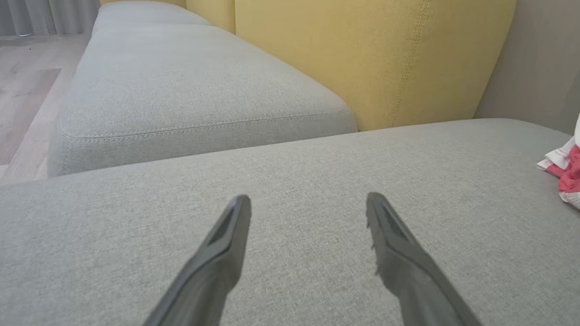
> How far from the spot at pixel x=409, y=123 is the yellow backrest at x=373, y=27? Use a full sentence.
Measured point to point, the yellow backrest at x=373, y=27 and the spot at pixel x=409, y=123 are 21.7 centimeters apart.
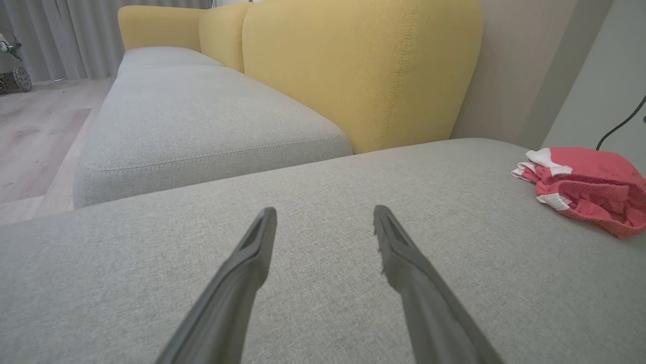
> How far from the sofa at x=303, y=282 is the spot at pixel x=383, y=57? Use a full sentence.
Measured point to point, the spot at pixel x=383, y=57 and the sofa at x=303, y=282 are 53.9 centimeters apart.
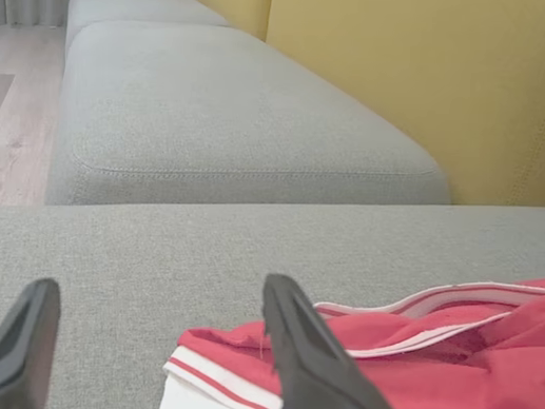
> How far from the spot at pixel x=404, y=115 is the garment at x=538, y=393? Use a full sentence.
Measured point to point, the garment at x=538, y=393 and the spot at pixel x=404, y=115 are 77.4 centimeters apart.
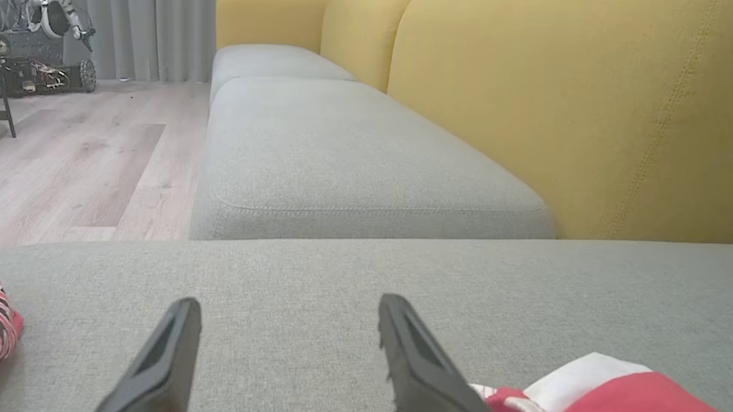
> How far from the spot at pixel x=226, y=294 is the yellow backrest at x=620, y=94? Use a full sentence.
Measured point to point, the yellow backrest at x=620, y=94 and the spot at pixel x=226, y=294 are 65.3 centimeters apart.
